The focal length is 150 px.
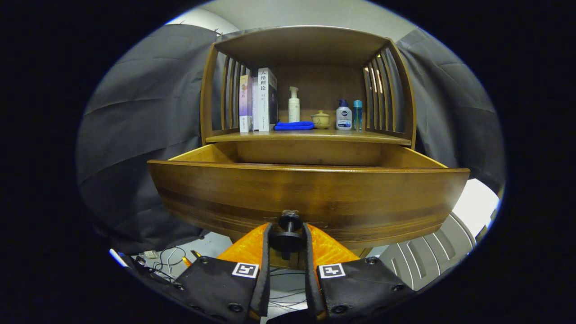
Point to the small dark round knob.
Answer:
(289, 231)

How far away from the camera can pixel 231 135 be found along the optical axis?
0.361 m

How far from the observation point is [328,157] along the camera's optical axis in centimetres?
43.1

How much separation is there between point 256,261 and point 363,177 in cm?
12.2

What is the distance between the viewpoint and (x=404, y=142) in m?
0.272

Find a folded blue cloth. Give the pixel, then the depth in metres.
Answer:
(294,125), 0.479 metres

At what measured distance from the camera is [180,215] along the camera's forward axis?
0.189 metres

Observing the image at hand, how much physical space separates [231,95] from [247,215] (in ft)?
1.569

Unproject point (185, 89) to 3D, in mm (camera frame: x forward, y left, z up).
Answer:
(634, 695, 589)

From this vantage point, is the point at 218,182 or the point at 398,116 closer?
the point at 218,182

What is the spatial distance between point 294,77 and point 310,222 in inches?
26.37

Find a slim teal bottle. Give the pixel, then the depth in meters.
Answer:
(357,114), 0.496 meters

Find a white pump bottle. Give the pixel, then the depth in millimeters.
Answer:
(294, 105), 504 millimeters

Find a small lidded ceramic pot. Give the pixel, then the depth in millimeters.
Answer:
[321, 119], 518 millimeters

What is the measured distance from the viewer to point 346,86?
0.529 metres

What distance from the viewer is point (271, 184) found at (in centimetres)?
14.3

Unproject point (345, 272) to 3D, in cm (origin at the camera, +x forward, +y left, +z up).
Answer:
(5.6, -2.9, -6.4)

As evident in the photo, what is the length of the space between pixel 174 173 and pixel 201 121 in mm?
241

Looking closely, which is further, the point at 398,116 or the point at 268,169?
the point at 398,116

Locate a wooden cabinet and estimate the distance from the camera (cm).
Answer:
(310,81), 54.6 cm

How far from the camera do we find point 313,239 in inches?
4.23

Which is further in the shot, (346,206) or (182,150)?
(182,150)

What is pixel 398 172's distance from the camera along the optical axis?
124mm
